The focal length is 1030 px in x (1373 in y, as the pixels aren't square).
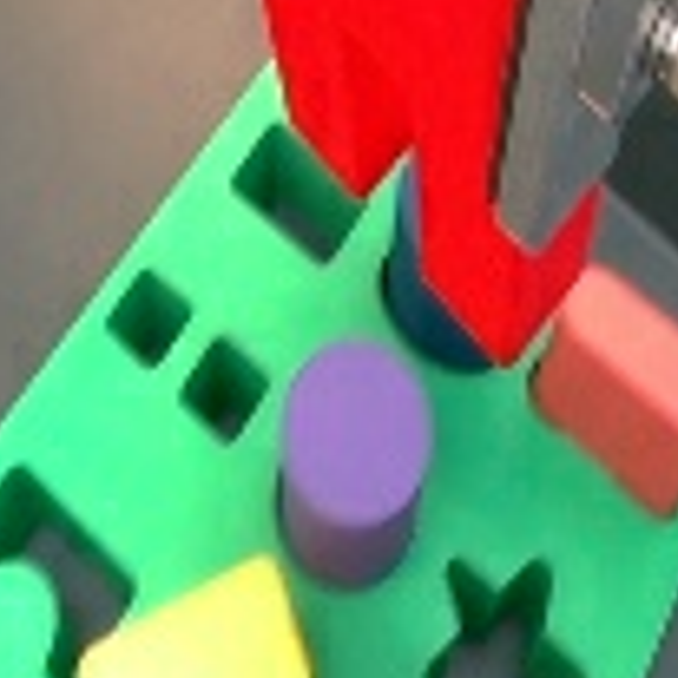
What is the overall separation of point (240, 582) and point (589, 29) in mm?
235

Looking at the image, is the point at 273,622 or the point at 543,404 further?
the point at 543,404

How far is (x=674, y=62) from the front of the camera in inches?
4.45

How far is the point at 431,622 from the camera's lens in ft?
1.225

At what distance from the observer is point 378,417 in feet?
1.135

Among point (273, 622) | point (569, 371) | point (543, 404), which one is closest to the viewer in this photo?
point (273, 622)

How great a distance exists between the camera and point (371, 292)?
419 millimetres

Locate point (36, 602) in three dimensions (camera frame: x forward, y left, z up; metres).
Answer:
(0.370, 0.107, -0.069)

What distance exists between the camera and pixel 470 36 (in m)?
0.133

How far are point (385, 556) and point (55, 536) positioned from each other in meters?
0.146

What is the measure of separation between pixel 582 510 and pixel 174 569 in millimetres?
151

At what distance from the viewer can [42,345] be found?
1.506 ft

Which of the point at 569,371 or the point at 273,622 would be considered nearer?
the point at 273,622

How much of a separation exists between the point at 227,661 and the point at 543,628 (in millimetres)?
123

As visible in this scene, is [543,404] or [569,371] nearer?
[569,371]

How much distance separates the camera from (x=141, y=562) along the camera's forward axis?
37.6cm

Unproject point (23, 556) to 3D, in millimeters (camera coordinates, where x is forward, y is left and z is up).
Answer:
(423, 128, -66)

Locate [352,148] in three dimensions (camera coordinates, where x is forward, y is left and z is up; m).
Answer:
(0.193, -0.002, 0.027)

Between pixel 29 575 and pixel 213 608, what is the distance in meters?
0.089

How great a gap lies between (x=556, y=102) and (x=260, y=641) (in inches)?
8.75

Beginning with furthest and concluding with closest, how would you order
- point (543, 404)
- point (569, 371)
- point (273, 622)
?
point (543, 404), point (569, 371), point (273, 622)

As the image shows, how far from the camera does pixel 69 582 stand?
1.380ft

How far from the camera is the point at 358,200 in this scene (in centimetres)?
44.9
